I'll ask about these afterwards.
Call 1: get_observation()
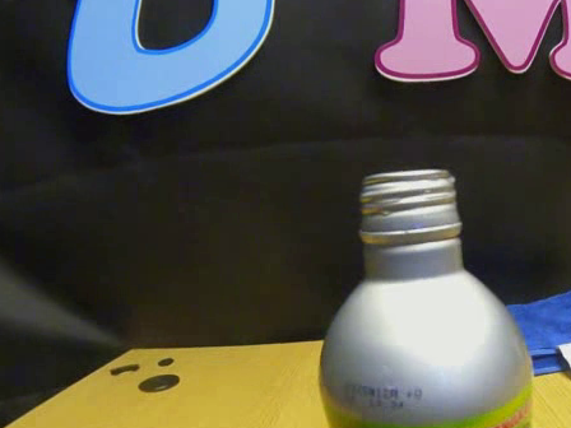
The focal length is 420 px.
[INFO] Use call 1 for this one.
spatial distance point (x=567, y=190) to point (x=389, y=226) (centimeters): 39
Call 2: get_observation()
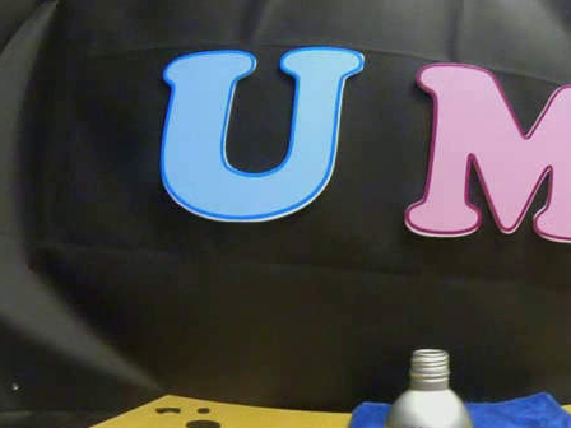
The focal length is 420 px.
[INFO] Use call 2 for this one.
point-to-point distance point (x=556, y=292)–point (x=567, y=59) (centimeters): 45
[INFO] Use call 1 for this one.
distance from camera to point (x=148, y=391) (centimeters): 37
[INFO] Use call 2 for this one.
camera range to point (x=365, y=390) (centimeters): 53
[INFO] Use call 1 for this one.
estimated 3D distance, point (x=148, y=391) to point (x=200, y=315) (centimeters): 14
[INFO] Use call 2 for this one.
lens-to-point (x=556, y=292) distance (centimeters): 48
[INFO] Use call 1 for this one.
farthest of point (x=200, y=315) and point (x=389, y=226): point (x=200, y=315)
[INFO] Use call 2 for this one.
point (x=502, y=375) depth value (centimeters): 48
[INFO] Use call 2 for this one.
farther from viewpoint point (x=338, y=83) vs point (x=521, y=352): point (x=338, y=83)
